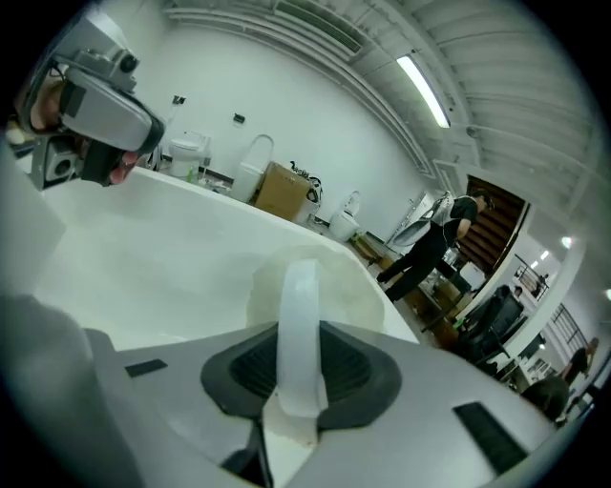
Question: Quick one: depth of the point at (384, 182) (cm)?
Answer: I'd say 273.4 cm.

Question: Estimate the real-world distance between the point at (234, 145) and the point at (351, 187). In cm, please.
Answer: ~219.9 cm

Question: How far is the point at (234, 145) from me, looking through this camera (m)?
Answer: It's 1.788 m away.

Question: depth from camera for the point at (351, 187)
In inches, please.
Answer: Around 104.3 in.

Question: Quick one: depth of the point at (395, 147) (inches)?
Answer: Its depth is about 91.4 in.

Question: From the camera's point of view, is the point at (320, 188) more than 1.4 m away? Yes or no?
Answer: Yes.

